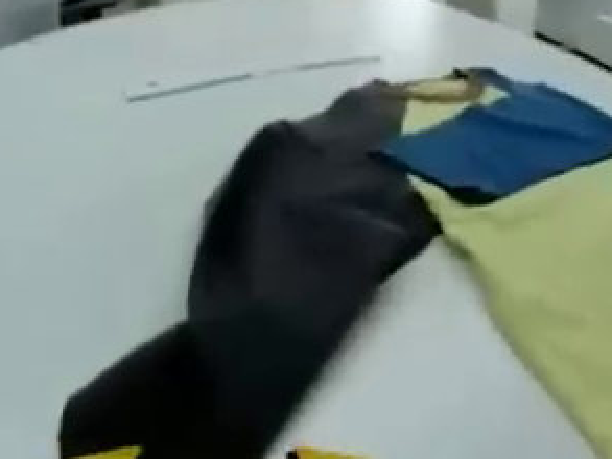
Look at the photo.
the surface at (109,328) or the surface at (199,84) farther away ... The surface at (199,84)
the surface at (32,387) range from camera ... 14.6 centimetres
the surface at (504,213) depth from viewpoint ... 24.6 centimetres
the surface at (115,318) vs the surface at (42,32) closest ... The surface at (115,318)
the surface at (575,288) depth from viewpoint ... 20.1 centimetres
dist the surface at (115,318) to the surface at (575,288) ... 22.7 centimetres
